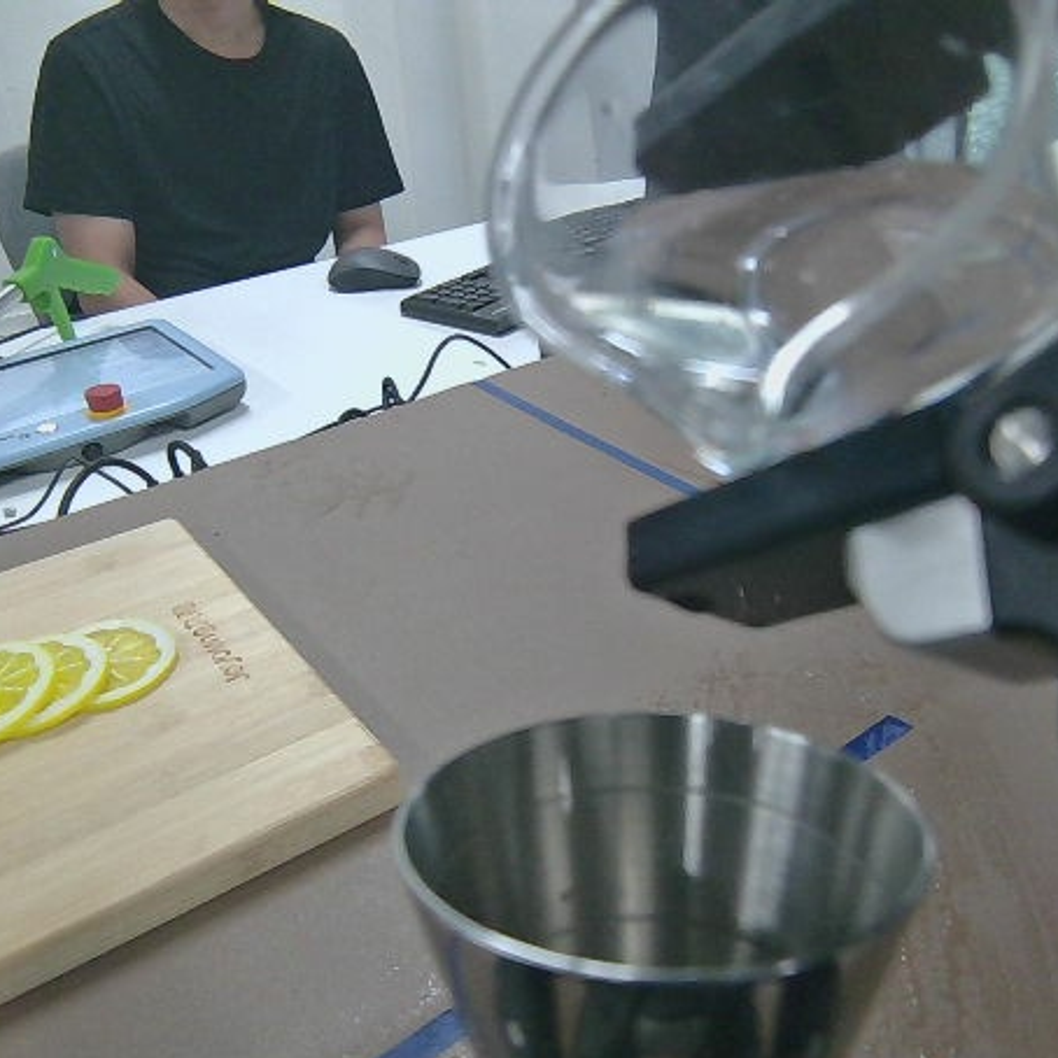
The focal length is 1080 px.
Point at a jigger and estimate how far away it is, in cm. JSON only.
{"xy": [725, 977], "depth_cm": 14.0}
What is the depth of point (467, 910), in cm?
18.7
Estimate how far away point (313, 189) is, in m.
1.57
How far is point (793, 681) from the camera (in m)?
0.43
